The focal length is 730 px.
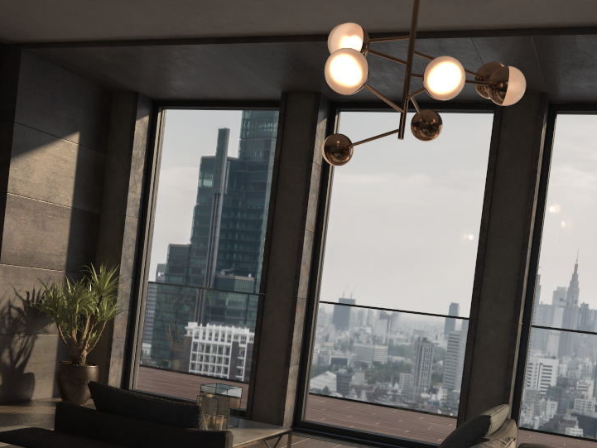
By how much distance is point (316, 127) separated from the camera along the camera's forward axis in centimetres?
656

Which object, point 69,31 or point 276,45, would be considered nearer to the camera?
point 276,45

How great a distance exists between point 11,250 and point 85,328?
95 centimetres

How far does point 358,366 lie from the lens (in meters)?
6.40

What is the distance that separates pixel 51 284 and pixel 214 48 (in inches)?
106

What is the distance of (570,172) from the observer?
593 centimetres

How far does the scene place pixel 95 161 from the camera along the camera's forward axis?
7343 millimetres

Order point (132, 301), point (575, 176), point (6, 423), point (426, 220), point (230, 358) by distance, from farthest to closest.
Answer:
point (132, 301)
point (230, 358)
point (426, 220)
point (575, 176)
point (6, 423)

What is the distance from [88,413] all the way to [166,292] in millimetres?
4560

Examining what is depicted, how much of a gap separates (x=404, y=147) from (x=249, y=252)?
174cm

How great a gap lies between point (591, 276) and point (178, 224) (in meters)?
3.90

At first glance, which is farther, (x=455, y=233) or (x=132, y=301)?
(x=132, y=301)

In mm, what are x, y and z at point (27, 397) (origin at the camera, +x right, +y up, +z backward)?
(-2460, -1576, -6593)

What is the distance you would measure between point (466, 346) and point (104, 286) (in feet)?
10.5

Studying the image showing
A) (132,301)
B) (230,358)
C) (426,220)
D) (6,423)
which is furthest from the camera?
(132,301)

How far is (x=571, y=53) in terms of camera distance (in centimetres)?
494

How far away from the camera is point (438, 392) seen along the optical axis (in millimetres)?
6084

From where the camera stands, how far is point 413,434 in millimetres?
6118

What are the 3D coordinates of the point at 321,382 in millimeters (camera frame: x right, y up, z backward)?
(209, -1439, -6524)

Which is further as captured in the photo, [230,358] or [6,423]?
[230,358]

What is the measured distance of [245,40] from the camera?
5592 millimetres

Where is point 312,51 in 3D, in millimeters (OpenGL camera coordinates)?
(108, 1248, -5580)

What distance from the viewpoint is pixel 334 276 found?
6615 mm
